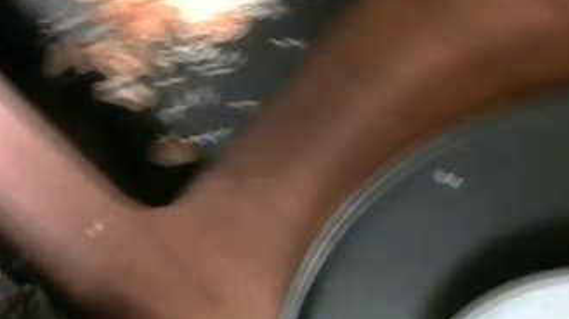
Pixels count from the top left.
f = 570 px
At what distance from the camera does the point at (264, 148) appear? ~12.2 inches.
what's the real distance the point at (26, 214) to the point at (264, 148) ~6.1 inches.
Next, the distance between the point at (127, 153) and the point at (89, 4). ~3.3 inches.
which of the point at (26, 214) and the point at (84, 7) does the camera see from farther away The point at (26, 214).
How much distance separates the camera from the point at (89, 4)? ~12.0 inches.
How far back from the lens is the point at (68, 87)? ~12.5 inches.
